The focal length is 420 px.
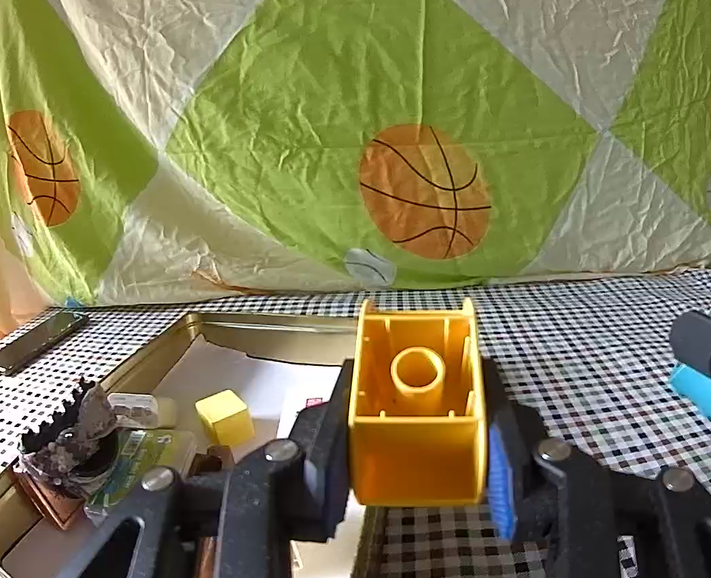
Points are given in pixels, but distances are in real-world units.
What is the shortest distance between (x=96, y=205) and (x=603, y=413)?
0.595 m

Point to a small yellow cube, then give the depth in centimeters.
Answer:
(223, 413), 25.5 centimeters

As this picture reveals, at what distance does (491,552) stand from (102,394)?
226 mm

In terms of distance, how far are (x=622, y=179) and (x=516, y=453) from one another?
20.91 inches

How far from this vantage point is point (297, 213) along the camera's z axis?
1.563ft

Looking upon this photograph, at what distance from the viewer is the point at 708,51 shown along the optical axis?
38.7cm

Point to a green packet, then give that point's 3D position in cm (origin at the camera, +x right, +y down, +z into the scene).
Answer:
(140, 457), at (-12.7, 9.7, 20.4)

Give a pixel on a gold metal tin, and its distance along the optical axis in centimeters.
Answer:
[184,338], 35.3 centimeters

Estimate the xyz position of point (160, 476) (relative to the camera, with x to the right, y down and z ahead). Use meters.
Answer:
(-0.043, 0.039, 0.075)

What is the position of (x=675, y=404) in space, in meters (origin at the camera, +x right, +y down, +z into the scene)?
(0.246, 0.097, 0.246)

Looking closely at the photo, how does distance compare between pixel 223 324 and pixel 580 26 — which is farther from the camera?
pixel 580 26

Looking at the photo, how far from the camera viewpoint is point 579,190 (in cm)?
46.4

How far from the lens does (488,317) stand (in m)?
0.440

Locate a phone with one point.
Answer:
(32, 345)

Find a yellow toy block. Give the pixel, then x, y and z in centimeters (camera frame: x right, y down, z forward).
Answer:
(418, 402), at (1.5, 2.9, 10.1)

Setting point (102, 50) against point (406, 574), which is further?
point (102, 50)

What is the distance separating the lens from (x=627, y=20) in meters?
0.385

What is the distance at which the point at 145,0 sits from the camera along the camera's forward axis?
1.209ft

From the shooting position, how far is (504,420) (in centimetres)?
8.7

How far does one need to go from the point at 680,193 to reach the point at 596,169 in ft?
0.547

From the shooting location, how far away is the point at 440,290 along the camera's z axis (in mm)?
526

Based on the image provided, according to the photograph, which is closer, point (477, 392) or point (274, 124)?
point (477, 392)
